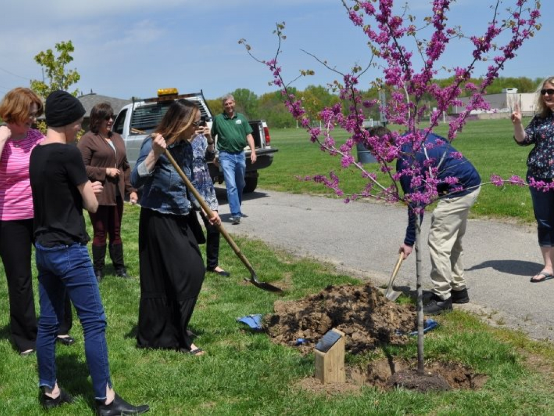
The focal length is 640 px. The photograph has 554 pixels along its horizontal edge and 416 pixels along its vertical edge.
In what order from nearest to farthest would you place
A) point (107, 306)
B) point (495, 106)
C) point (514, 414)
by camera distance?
point (514, 414) → point (495, 106) → point (107, 306)

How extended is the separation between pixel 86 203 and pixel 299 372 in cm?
184

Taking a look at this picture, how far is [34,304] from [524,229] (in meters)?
6.58

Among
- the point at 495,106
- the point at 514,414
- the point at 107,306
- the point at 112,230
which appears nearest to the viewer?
the point at 514,414

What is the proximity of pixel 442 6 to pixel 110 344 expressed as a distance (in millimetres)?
3498

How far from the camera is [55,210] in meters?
3.73

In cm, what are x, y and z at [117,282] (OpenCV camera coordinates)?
(-180, 83, 725)

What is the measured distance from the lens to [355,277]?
7094 millimetres

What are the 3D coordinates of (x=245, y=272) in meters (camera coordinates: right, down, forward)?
(-0.38, 0.76, 7.60)

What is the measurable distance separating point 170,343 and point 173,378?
649 millimetres

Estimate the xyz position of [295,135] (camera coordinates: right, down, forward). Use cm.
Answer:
(188, -728, 6476)

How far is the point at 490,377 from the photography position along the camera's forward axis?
4186 mm

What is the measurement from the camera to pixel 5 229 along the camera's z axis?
15.7 ft

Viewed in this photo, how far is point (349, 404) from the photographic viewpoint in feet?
12.7

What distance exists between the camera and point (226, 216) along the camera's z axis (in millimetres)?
11707

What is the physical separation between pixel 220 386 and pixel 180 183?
1.57 metres

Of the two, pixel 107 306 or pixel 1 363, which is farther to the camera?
pixel 107 306

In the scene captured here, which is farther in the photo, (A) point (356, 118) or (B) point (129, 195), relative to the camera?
(B) point (129, 195)

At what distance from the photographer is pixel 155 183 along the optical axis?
4.89m

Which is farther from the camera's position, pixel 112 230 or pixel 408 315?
pixel 112 230

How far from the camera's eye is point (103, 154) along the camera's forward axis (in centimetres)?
719

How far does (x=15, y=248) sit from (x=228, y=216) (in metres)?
6.99

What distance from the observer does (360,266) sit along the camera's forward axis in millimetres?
7669
